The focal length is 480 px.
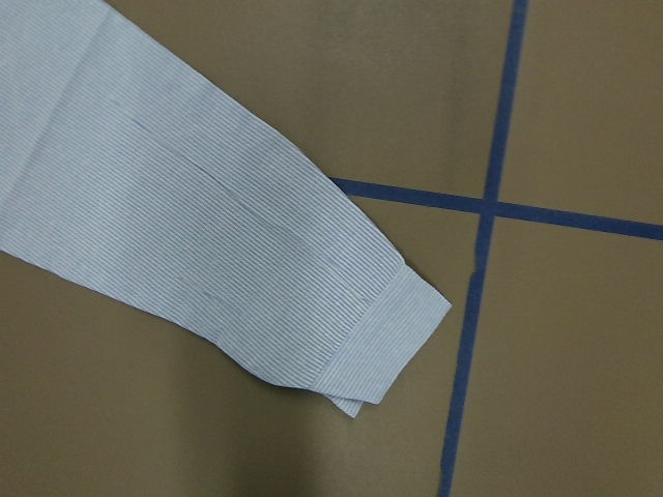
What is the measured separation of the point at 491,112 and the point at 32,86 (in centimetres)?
31.1

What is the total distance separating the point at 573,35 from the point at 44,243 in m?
0.382

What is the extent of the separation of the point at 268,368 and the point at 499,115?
0.750ft

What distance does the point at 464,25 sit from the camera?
0.318 meters

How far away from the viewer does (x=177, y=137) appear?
0.322 meters

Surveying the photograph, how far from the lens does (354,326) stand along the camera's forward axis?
0.321 m

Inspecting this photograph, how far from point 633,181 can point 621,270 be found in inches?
2.38

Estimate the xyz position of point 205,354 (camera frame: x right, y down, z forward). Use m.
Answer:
(-0.088, 0.074, 0.330)

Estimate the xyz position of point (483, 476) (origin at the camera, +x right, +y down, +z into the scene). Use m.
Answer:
(0.104, 0.159, 0.331)

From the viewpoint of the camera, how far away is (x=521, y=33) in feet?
1.042

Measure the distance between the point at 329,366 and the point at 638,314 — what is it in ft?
0.697

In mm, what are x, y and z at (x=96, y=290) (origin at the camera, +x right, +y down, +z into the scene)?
(-161, 30, 326)

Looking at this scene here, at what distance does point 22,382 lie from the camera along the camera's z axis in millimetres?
333

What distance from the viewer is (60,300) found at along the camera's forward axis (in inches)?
13.01

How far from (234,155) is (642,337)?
0.303m

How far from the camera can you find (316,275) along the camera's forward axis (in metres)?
0.322

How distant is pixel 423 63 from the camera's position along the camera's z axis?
31.9cm

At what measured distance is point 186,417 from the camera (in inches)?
13.08
